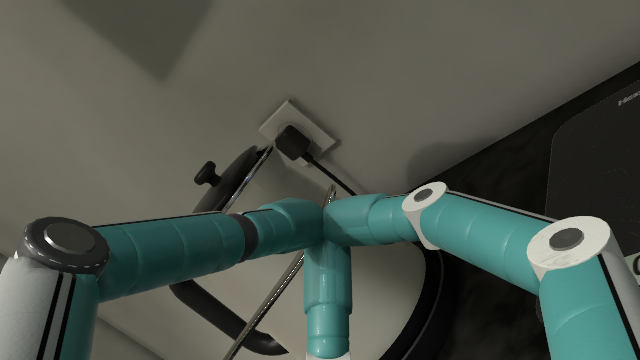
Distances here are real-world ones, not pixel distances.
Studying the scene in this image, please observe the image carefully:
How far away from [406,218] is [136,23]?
65.6 cm

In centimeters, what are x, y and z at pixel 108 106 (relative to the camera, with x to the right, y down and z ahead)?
(-33.4, -11.6, 86.0)

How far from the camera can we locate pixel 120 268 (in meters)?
0.099

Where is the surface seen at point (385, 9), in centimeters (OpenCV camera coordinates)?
(6.7, -17.4, 55.6)

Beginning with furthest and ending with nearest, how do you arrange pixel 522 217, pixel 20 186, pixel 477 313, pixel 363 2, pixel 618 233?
1. pixel 20 186
2. pixel 363 2
3. pixel 477 313
4. pixel 618 233
5. pixel 522 217

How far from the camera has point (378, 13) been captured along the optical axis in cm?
56.2

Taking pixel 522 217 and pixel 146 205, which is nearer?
pixel 522 217

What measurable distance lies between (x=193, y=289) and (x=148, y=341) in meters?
1.215

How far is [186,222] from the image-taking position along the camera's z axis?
11.9cm

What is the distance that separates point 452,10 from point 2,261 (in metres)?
1.531

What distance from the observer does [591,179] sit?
0.410m

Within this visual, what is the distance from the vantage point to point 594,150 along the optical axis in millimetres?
430

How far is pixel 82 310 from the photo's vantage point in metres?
0.081

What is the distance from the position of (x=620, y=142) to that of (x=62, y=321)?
0.428 m

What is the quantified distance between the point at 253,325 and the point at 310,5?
466 millimetres

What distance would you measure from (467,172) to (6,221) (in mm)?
1232

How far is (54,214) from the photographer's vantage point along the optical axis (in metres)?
1.238

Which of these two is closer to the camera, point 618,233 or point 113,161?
point 618,233

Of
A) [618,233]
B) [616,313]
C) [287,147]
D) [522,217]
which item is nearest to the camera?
[616,313]

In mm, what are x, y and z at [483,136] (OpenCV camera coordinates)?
(187, -50, 622)

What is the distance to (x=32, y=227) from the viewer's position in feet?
0.296

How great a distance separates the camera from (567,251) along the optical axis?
0.296 ft

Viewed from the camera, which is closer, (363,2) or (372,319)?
(372,319)
